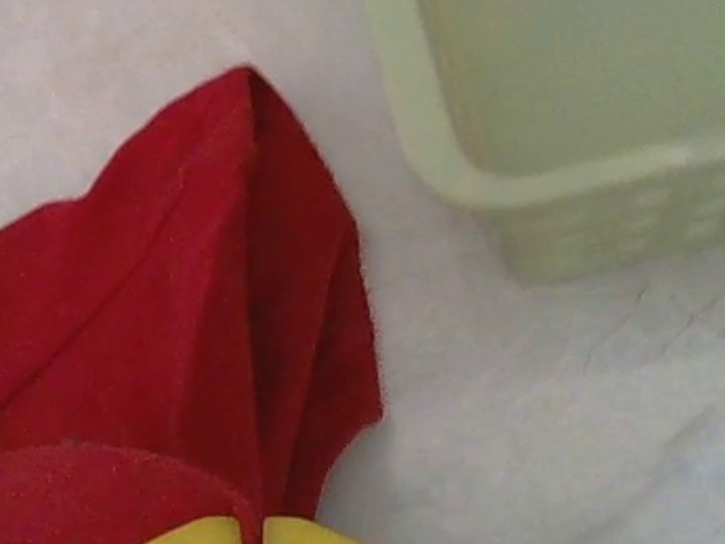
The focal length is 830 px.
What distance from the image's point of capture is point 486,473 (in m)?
0.217

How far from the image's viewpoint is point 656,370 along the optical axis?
21.7 cm

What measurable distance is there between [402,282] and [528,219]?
0.076 m

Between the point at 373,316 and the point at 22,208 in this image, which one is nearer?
the point at 373,316

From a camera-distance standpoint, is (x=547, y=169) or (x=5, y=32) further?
(x=5, y=32)

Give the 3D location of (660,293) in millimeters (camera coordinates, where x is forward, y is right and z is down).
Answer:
(222, 75, 5)

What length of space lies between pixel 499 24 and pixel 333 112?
0.056 meters

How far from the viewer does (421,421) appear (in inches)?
8.85

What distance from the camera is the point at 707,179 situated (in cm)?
16.4

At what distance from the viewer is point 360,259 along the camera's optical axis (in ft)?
0.793

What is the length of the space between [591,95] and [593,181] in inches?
3.94

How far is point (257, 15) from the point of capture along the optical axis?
278mm

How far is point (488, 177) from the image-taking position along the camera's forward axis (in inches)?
6.06

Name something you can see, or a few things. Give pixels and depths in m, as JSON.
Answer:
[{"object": "cloth", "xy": [106, 339], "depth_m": 0.247}]

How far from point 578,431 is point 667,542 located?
0.031 meters

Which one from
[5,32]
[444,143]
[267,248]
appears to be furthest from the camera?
[5,32]

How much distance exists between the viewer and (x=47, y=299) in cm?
25.6

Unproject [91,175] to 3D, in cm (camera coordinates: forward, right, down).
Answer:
(27.3, -9.3, -3.3)
